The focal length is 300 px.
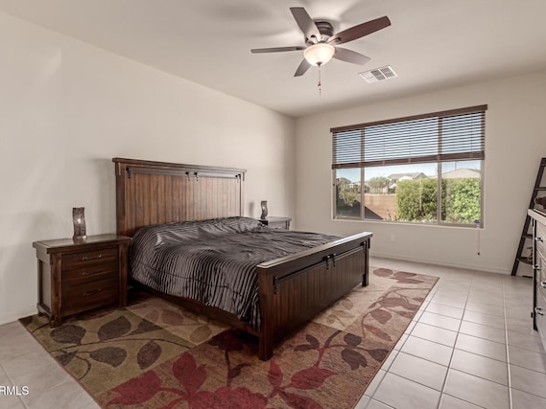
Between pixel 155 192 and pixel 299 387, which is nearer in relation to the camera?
pixel 299 387

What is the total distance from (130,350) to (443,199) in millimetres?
4966

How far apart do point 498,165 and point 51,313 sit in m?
5.82

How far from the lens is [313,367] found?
6.74ft

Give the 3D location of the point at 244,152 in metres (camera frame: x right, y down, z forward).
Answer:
(-0.52, -0.93, 5.36)

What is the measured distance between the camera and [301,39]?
10.5 ft

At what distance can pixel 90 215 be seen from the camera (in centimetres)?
333

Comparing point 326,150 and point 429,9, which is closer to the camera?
point 429,9

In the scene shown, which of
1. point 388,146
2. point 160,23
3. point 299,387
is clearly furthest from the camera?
point 388,146

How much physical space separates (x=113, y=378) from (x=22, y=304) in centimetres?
171

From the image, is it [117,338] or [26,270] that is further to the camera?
[26,270]

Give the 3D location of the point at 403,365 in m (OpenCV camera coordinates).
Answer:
(0.91, 1.12, 2.11)

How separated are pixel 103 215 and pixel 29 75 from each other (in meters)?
1.56

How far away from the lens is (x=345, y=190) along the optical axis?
20.1 ft

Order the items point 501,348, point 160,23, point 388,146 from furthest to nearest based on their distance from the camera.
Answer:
point 388,146
point 160,23
point 501,348

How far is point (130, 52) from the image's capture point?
3.47 m

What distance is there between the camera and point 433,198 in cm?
515

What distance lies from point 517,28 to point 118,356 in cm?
462

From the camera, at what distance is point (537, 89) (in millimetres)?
4171

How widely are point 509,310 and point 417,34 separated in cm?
296

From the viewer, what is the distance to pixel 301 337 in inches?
97.5

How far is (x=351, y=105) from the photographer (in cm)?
570

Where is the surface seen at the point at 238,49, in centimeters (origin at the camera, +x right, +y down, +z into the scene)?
(-39, -177, 340)
